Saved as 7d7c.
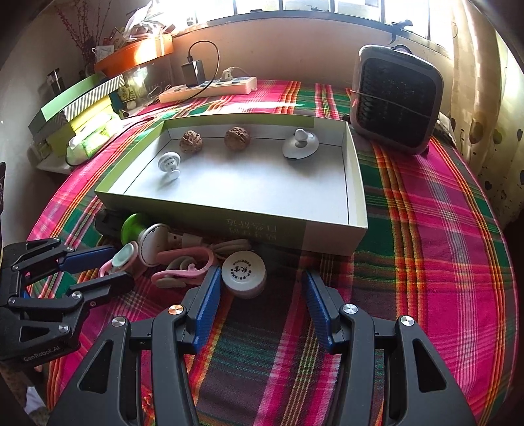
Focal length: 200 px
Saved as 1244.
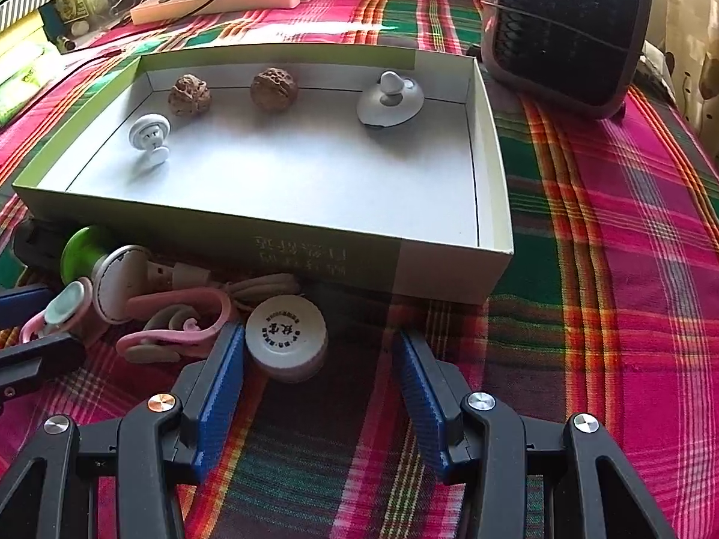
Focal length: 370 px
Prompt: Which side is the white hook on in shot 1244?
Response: left

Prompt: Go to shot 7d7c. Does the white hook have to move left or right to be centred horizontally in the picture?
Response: right

